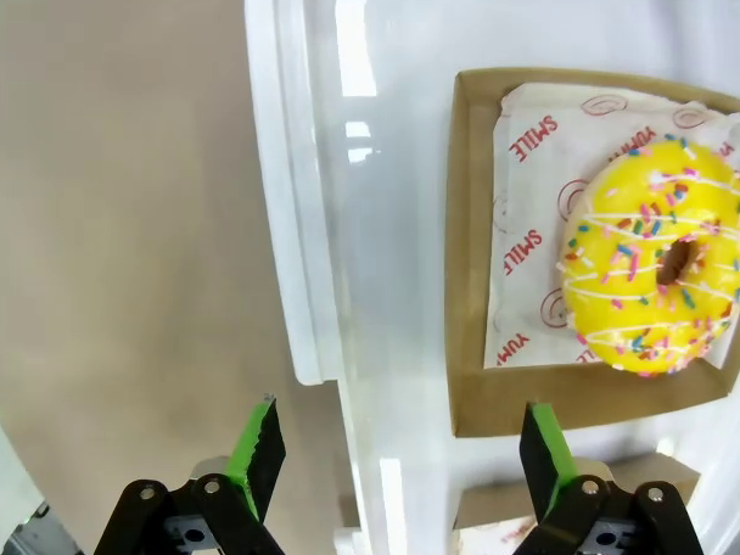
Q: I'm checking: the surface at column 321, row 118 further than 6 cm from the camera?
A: Yes.
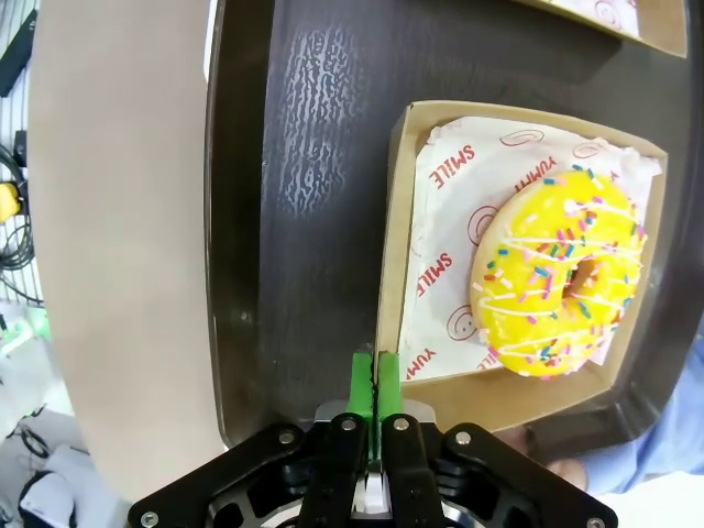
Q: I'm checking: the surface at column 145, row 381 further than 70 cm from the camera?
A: No.
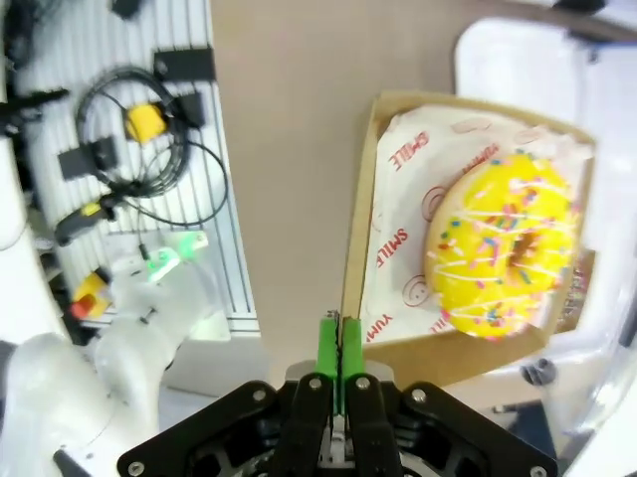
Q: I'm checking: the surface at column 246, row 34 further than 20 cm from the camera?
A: Yes.
